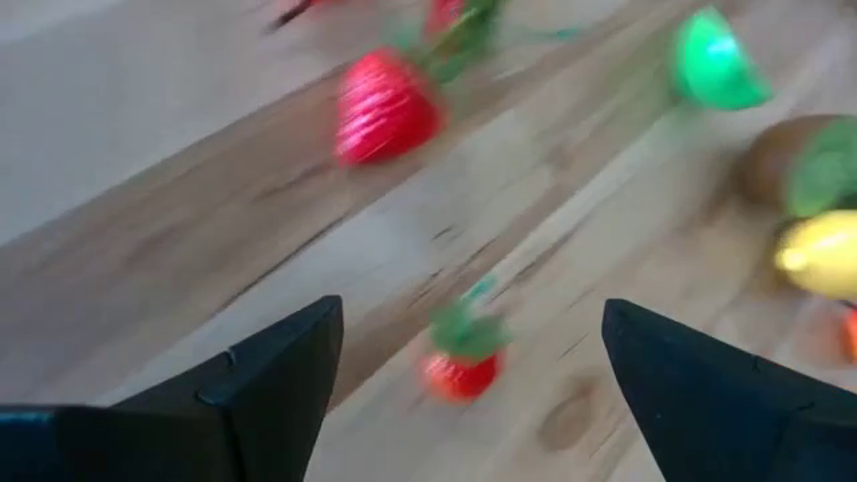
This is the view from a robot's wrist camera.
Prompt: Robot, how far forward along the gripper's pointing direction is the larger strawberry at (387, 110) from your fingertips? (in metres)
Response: 0.034 m

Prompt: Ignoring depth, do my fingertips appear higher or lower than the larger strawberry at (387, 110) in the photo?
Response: lower

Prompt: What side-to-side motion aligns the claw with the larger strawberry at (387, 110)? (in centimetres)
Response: left: 2.3 cm

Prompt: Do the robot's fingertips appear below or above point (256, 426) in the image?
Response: above

